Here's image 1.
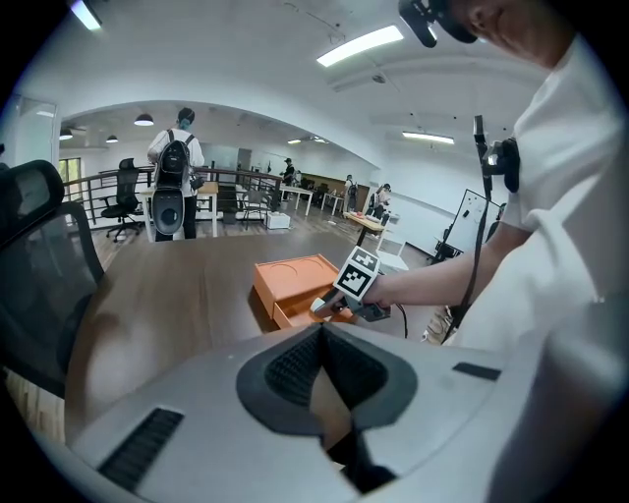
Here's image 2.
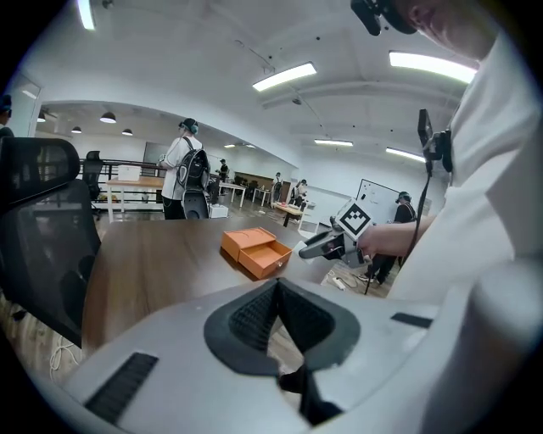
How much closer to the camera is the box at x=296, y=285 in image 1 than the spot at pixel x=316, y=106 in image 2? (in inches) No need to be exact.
91 inches

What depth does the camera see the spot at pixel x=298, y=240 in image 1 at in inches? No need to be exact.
roughly 32 inches

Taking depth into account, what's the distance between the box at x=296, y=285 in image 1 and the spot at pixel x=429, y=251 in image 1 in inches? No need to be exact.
roughly 186 inches

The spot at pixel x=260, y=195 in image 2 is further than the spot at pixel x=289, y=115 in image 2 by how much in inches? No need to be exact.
roughly 91 inches

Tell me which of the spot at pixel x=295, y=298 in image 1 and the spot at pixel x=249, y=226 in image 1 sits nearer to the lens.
the spot at pixel x=295, y=298 in image 1

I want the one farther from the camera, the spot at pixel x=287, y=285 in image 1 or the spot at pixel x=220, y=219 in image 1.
the spot at pixel x=220, y=219 in image 1

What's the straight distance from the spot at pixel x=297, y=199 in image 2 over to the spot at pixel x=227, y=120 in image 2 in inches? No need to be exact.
roughly 138 inches

